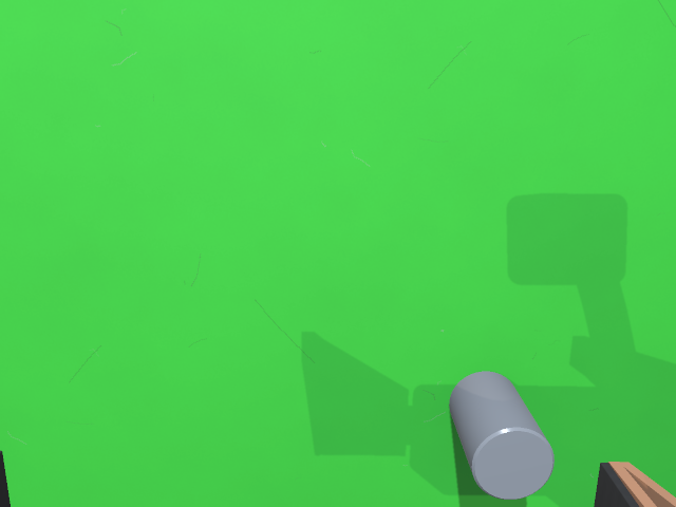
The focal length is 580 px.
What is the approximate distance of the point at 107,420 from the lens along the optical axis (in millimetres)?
248

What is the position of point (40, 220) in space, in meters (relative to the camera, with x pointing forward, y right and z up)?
(0.226, -0.115, 0.013)

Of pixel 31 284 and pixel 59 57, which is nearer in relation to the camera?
pixel 59 57

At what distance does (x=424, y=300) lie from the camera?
235 mm

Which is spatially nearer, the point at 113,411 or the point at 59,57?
the point at 59,57

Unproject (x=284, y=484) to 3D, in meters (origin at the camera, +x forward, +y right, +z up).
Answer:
(0.256, -0.024, -0.102)

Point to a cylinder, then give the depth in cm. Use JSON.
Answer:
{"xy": [500, 436], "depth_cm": 19.9}

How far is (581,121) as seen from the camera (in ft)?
0.71

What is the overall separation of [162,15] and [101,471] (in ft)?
0.63

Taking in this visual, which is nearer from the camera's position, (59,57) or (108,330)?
(59,57)

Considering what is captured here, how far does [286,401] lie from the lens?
0.808 ft

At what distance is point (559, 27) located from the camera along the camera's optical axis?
0.682 ft

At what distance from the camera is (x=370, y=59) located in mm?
211

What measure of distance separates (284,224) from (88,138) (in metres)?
0.08

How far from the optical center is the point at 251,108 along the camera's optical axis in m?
0.21

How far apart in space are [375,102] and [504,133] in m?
0.05

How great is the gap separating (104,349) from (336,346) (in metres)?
0.10

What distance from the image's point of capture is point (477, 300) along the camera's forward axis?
0.23m
